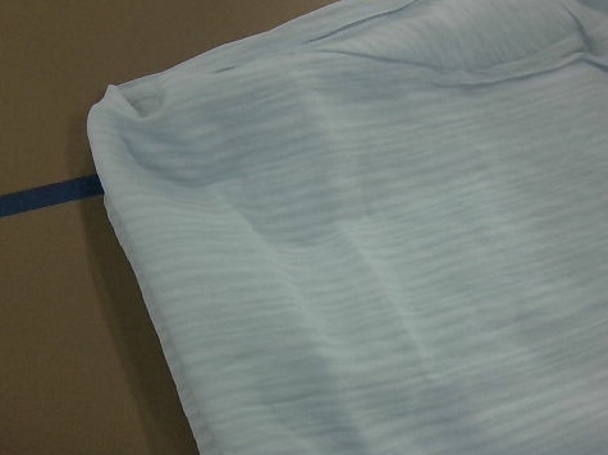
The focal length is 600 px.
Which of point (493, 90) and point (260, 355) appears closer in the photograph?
point (260, 355)

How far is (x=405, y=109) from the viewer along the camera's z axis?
0.281 meters

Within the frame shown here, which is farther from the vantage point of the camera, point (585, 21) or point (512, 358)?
point (585, 21)

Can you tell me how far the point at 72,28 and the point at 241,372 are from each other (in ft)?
0.615

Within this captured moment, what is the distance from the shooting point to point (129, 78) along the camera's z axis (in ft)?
0.924

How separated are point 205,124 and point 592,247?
0.584ft

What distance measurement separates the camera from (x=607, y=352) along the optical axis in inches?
9.62

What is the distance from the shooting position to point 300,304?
0.237m

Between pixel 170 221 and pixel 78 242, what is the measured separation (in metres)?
0.042

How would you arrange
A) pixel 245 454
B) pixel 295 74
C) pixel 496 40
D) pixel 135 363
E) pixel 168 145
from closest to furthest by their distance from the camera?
pixel 245 454 < pixel 135 363 < pixel 168 145 < pixel 295 74 < pixel 496 40

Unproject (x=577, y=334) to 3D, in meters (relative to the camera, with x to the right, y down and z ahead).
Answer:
(0.114, 0.044, 0.246)

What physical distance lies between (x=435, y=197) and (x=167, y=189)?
0.382ft

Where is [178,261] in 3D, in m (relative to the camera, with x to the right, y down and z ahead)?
(-0.050, 0.013, 0.235)

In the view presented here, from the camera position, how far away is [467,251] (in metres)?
0.256

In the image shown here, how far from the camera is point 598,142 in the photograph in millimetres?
280

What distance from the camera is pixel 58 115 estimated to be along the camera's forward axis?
0.892 feet

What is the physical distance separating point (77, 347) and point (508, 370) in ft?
0.566

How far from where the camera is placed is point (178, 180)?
254 mm

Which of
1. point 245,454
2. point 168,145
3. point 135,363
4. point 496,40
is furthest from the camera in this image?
point 496,40

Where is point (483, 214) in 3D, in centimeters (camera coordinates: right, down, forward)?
(7.9, -0.6, 26.3)

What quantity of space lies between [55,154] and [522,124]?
0.698ft

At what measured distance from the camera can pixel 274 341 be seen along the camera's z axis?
23.0cm

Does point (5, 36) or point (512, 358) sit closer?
point (512, 358)
